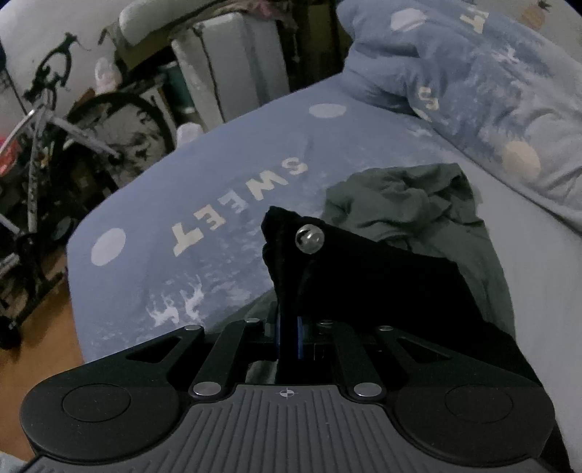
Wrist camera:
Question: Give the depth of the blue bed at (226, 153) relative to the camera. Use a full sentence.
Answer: Relative to the camera, the blue bed at (226, 153) sits at a depth of 56.9 cm.

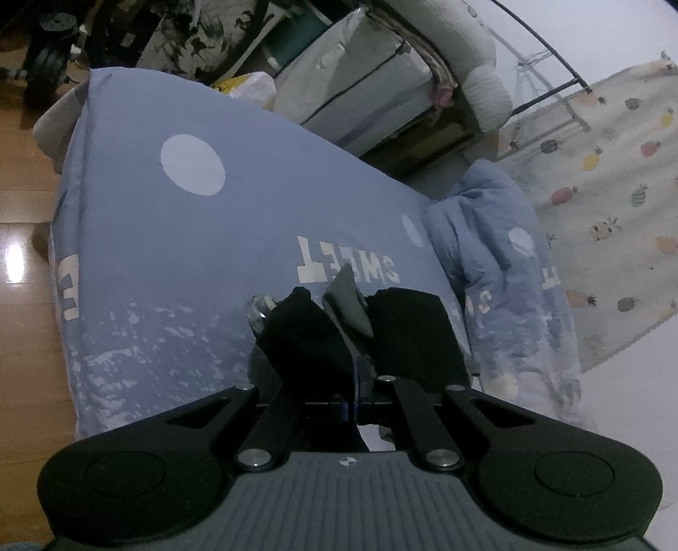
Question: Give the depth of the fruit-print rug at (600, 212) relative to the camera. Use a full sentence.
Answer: Relative to the camera, the fruit-print rug at (600, 212) sits at a depth of 96.2 cm.

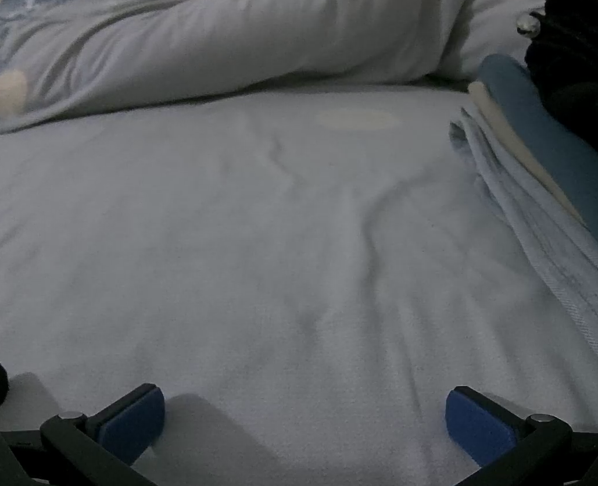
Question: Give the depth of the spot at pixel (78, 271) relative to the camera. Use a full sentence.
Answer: Relative to the camera, the spot at pixel (78, 271) sits at a depth of 20.8 cm.

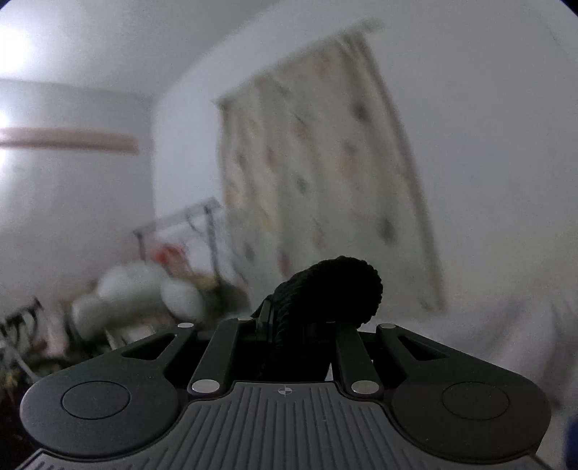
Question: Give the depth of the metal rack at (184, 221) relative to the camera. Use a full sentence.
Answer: Relative to the camera, the metal rack at (184, 221) sits at a depth of 174.8 cm.

